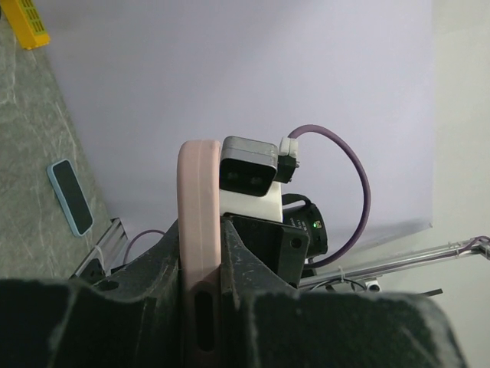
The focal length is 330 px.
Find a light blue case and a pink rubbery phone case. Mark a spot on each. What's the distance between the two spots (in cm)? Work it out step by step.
Light blue case: at (50, 172), depth: about 61.2 cm
Pink rubbery phone case: at (197, 172), depth: about 10.3 cm
Difference in the image plane: about 30.9 cm
Depth difference = 61.2 - 10.3 = 50.9 cm
Distance = sqrt(difference in the image plane^2 + depth difference^2) = sqrt(30.9^2 + 50.9^2) = 59.5 cm
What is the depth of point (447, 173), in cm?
93.8
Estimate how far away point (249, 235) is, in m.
0.252
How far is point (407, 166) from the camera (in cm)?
89.6
